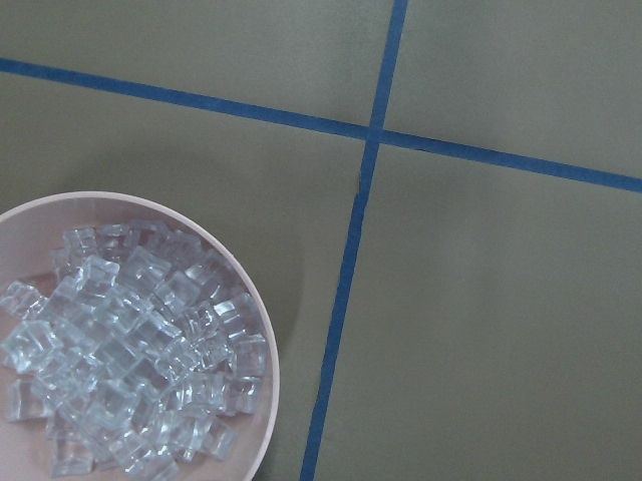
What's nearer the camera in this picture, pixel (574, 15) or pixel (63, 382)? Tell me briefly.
Closer: pixel (63, 382)

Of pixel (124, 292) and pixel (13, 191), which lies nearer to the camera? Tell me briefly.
Pixel (124, 292) is closer.

